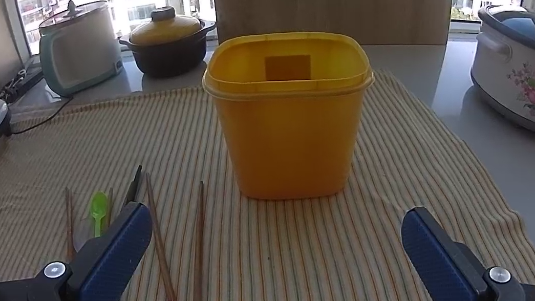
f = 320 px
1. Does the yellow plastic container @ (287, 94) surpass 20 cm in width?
No
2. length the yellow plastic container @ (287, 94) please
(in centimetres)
17.2 cm
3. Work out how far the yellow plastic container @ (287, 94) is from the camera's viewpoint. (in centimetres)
23.6 cm
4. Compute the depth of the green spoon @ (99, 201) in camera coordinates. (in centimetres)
31.0 cm
